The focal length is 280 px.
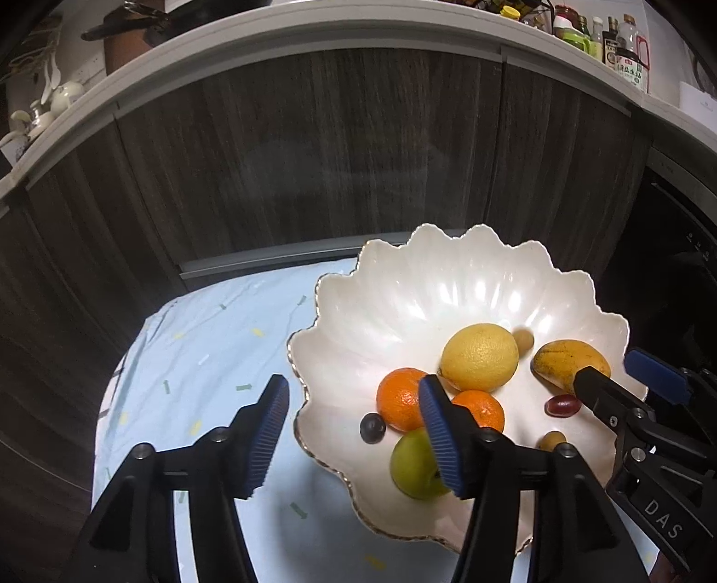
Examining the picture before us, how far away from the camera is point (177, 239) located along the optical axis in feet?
1.401

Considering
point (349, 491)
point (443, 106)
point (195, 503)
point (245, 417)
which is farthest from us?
point (443, 106)

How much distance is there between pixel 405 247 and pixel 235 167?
0.940 feet

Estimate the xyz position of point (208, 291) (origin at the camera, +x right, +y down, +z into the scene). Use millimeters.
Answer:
(-190, -3, 323)

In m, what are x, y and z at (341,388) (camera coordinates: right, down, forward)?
(-0.012, 0.071, 0.199)

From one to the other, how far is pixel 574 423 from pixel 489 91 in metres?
0.431

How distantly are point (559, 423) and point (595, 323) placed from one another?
3.86 inches

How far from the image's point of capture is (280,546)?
5.15 inches

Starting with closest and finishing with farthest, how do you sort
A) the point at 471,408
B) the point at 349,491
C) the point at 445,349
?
the point at 349,491 → the point at 471,408 → the point at 445,349

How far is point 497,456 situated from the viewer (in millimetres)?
62

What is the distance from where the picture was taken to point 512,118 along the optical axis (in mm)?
336

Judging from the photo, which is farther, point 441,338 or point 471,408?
point 441,338

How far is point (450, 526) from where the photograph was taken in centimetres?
11.7

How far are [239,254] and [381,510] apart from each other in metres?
0.457

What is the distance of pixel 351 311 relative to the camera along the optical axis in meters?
0.236

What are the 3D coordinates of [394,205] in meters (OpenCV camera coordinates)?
(0.058, -0.140, 0.442)

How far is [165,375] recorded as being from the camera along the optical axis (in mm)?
234

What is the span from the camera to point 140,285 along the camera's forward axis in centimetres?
47.9

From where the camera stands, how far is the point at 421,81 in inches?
11.97

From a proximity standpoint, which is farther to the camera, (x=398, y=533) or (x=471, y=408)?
(x=471, y=408)

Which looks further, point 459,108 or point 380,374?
point 459,108

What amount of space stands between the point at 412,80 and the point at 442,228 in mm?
259
